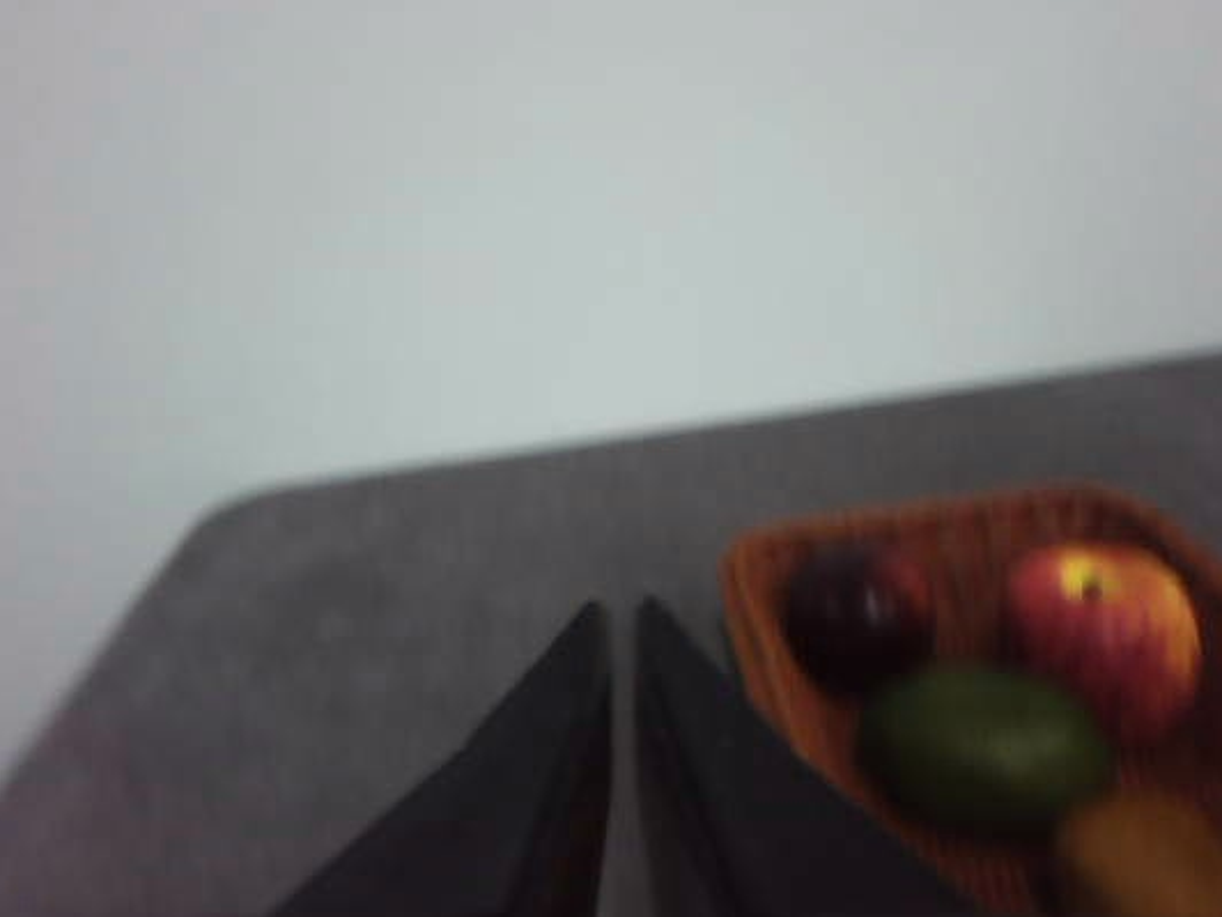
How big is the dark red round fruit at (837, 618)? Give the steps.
True size ≈ 6.0 cm
Endpoints: (784, 618), (931, 618)
Size in the image = 931 - 784 = 147 px
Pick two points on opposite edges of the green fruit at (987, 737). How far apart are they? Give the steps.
True size ≈ 5.2 cm
Endpoints: (973, 828), (999, 671)
Size in the image = sqrt((999 - 973)^2 + (828 - 671)^2) = 159 px
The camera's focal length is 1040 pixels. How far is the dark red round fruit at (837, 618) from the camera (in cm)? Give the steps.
Depth = focal length * true size / size in the image = 1040 * 6.0 / 147 = 42.4 cm
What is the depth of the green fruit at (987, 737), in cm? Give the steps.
Depth = focal length * true size / size in the image = 1040 * 5.2 / 159 = 34.0 cm
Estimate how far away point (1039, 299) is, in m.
0.769
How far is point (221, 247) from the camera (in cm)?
70.4
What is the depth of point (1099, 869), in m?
0.296
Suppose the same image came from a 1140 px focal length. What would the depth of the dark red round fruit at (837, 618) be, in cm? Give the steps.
Depth = focal length * true size / size in the image = 1140 * 6.0 / 147 = 46.5 cm
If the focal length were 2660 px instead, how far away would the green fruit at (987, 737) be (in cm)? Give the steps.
Depth = focal length * true size / size in the image = 2660 * 5.2 / 159 = 87.0 cm
